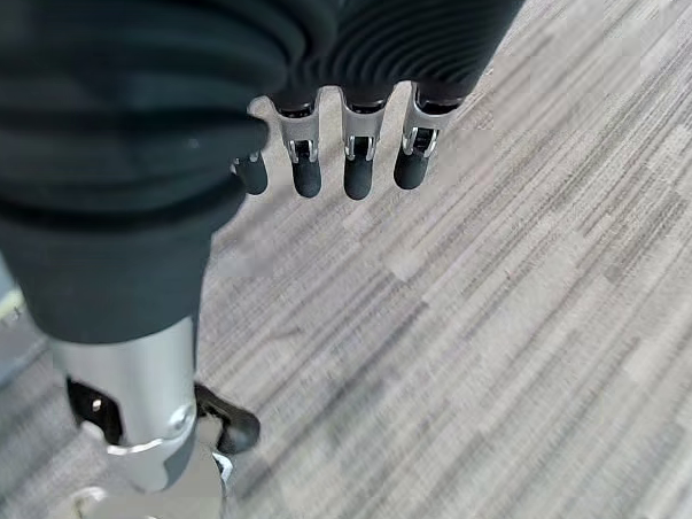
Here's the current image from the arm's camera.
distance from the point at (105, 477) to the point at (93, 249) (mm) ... 521
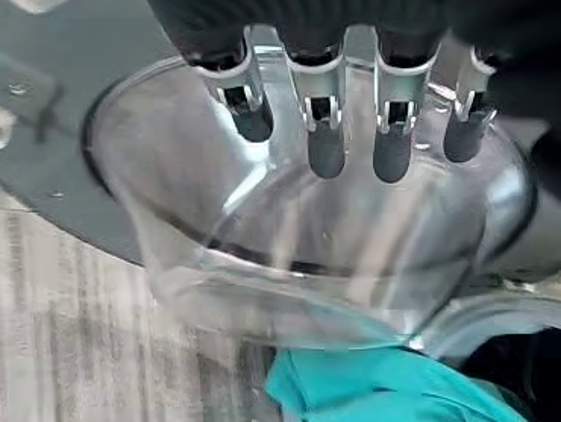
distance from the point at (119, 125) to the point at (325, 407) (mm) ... 433
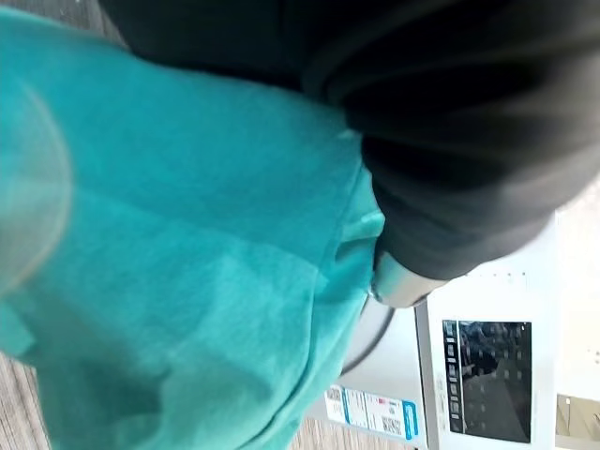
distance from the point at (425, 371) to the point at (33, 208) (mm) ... 409
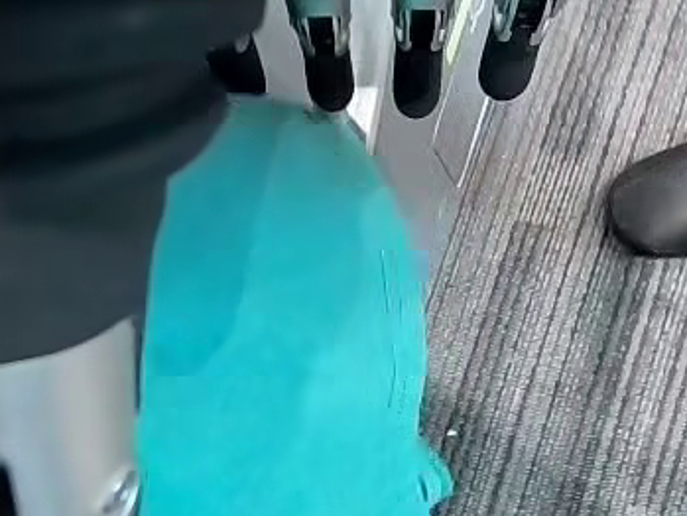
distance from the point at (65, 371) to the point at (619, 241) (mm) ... 399
